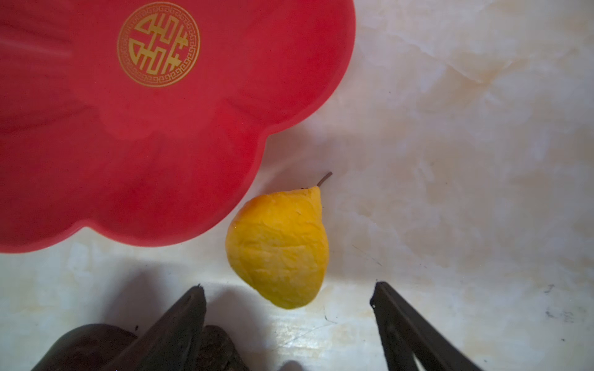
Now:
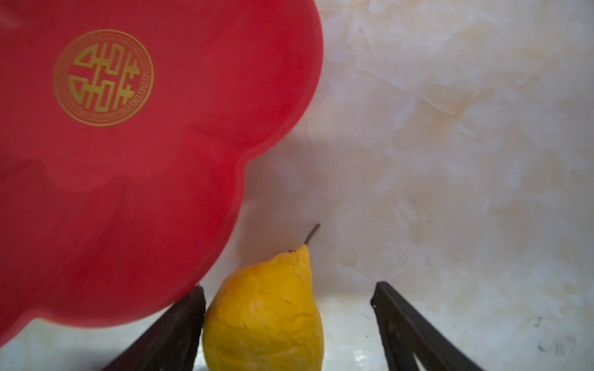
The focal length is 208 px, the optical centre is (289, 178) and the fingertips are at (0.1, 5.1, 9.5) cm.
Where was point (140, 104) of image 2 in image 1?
[184, 72]
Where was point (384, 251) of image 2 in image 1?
[399, 206]
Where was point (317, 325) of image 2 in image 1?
[323, 237]
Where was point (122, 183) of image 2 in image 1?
[160, 139]
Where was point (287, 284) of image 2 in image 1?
[299, 203]
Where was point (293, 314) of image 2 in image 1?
[302, 221]
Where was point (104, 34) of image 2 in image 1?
[163, 6]
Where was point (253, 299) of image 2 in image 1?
[269, 207]
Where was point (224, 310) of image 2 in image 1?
[245, 215]
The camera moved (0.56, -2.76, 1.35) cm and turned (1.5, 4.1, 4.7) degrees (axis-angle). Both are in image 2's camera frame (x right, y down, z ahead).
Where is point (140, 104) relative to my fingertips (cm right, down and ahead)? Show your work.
In image 1: (184, 72)
Lens distortion: small, but non-square pixels can throw off triangulation
Depth ≈ 13.0 cm
Right of the camera ≈ -9.3 cm
Down from the camera ≈ -4.3 cm
Offset = (right, down, depth) - fingertips = (-9.3, -4.3, 13.0) - (0.1, 5.1, 9.5) = (-9.4, -9.4, 3.5) cm
Between the fingers? no
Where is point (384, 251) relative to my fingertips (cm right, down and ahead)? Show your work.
In image 1: (399, 206)
Lens distortion: small
Corrected for the turn = (399, 206) rotated by (-1.5, -4.1, -4.7) degrees = (383, 202)
Shift in y = 202 - 251 = -49 px
Pixels from centre = 202 - 178 = 24 px
Depth = (focal length · move down - pixels from centre · move ahead) / shift = (208 · (-2.76) - 24 · 1.35) / (-49) = (-574.08 - 32.4) / (-49) = -606.48 / (-49) = 12.4 cm
Right of the camera ≈ 5.7 cm
Down from the camera ≈ 4.1 cm
Offset = (right, down, depth) - fingertips = (5.7, 4.1, 12.4) - (0.1, 5.1, 9.5) = (5.6, -1.0, 2.9) cm
Between the fingers? no
